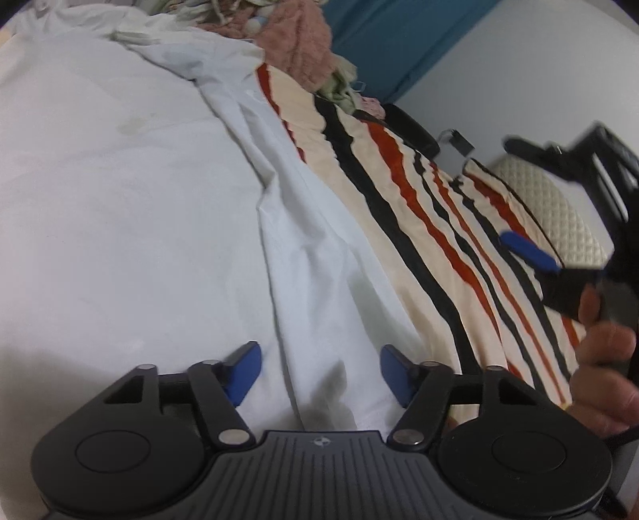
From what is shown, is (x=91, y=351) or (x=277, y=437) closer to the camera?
(x=277, y=437)

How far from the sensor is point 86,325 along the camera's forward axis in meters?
0.097

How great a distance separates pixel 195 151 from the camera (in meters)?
0.210

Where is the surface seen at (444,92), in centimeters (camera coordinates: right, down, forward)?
(84.4, -129.0, 163.7)

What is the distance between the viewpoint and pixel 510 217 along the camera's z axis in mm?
1128

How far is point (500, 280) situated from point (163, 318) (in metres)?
0.943

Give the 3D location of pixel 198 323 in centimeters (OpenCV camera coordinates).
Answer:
(-6.2, 2.2, 13.8)

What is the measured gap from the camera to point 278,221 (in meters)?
0.224

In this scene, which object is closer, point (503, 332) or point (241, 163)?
point (241, 163)

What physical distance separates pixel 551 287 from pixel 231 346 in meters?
0.243

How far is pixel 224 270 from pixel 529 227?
137.9cm

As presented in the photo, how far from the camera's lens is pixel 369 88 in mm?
1783

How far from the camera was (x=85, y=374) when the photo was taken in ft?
0.283

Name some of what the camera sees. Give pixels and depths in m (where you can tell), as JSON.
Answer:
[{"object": "white shirt", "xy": [140, 208], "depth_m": 0.151}, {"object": "quilted headboard", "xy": [551, 208], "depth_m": 1.111}, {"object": "blanket", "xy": [419, 208]}]

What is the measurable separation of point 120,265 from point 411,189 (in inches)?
26.96

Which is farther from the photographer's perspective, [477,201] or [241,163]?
[477,201]

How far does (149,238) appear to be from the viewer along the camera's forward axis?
146 mm

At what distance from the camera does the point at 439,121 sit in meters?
1.686
